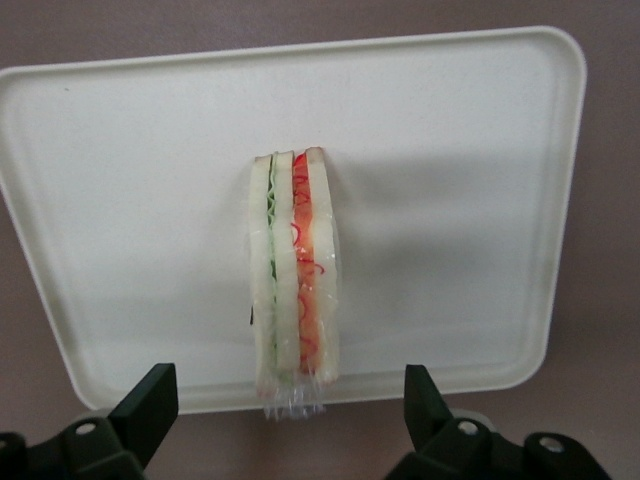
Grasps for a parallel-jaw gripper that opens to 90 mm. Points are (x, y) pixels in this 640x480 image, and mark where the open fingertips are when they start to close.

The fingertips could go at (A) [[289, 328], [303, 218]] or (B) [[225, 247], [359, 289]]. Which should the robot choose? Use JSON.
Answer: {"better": "B", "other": "finger_hits_object"}

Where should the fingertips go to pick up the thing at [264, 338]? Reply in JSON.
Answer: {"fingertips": [[235, 281], [356, 270]]}

